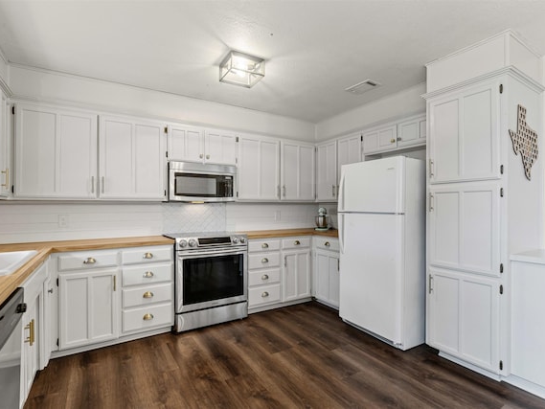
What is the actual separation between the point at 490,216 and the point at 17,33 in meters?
3.72

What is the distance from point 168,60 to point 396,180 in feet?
7.41

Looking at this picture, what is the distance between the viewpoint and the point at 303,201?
4408 mm

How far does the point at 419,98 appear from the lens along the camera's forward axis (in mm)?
3201

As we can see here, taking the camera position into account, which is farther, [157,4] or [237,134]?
[237,134]

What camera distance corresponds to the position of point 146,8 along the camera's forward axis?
6.70 feet

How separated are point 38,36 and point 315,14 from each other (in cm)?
206

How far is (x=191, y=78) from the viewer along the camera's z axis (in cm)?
312

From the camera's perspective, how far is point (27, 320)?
1.87m

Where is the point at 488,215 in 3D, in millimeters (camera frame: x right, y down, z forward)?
(1597, 86, 2269)

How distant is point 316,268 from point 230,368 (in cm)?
183

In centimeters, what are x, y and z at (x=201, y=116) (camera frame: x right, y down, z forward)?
(-85, -106, 377)

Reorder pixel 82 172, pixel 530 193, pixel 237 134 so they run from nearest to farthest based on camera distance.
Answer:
pixel 530 193
pixel 82 172
pixel 237 134

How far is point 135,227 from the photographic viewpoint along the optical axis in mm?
3471

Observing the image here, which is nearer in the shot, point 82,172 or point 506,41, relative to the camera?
point 506,41

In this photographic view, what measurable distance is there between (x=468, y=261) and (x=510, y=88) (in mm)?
1318

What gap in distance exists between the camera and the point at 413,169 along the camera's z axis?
9.06ft

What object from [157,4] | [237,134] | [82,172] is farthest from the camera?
[237,134]

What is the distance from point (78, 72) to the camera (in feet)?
9.85

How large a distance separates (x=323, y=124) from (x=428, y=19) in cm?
252

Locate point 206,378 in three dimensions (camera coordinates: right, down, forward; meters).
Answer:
(-0.49, 1.29, 2.32)

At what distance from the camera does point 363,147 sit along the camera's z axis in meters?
3.81

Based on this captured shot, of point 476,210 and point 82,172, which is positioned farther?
point 82,172
